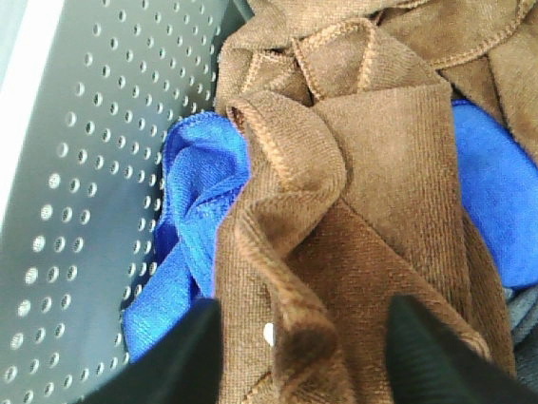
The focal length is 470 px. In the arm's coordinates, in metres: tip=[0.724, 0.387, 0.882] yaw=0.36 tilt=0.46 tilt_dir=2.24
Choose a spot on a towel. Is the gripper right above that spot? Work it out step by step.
Towel: at (381, 191)
Going straight down, the gripper lands at: (302, 330)
Gap right in the image ~ 0.023 m
Gap up in the image ~ 0.043 m
Image right, in the arm's axes = (cos(yaw), sin(yaw)) = (cos(0.36), sin(0.36)) = (0.936, 0.352)
Image up, in the arm's axes = (-sin(yaw), cos(yaw)) = (-0.352, 0.936)
Move = gap right * image right + gap up * image up = 0.023 * (0.936, 0.352) + 0.043 * (-0.352, 0.936) = (0.006, 0.048) m
New position = tip + move = (0.724, 0.387) + (0.006, 0.048) = (0.730, 0.435) m
Distance to move = sqrt(0.006**2 + 0.048**2) = 0.048 m
Lined up (within 0.02 m)? 0.048 >= 0.02, so no
